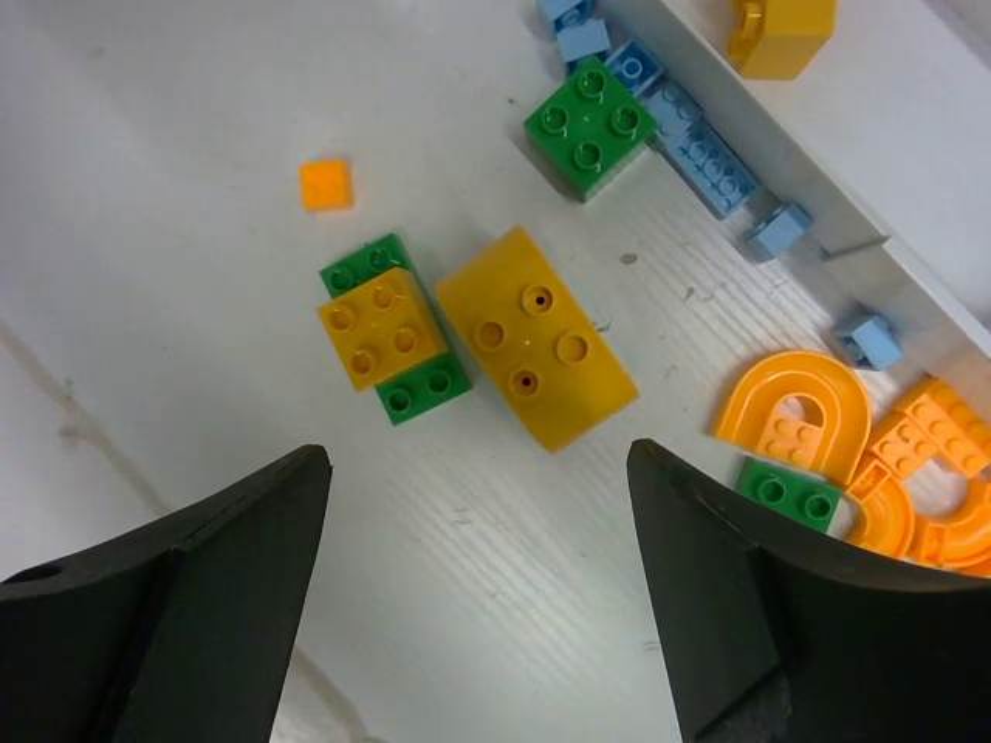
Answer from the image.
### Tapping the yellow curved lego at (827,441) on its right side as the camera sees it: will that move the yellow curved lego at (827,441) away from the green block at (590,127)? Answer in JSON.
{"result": "no"}

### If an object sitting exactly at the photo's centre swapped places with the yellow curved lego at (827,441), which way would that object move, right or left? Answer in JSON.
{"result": "right"}

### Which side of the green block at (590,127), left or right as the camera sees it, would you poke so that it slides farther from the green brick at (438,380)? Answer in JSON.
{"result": "left"}

